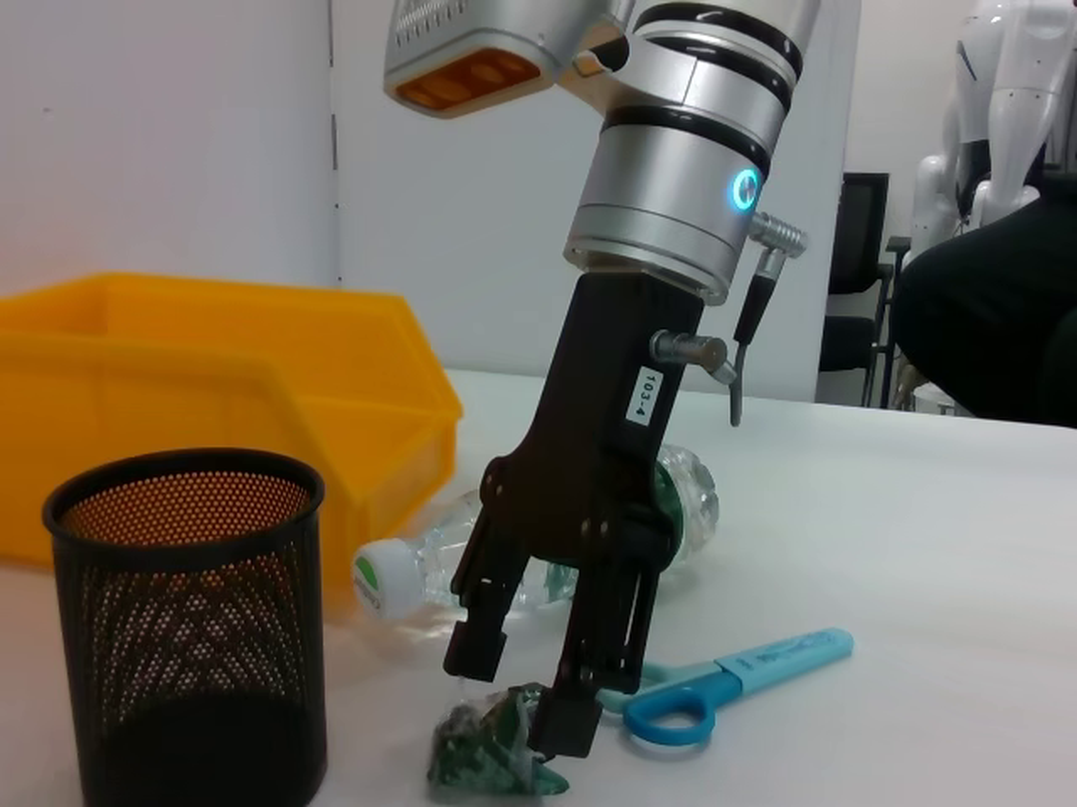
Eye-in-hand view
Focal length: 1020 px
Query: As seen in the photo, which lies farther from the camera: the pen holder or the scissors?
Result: scissors
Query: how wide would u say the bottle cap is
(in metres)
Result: 0.029
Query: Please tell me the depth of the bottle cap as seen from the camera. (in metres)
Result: 0.415
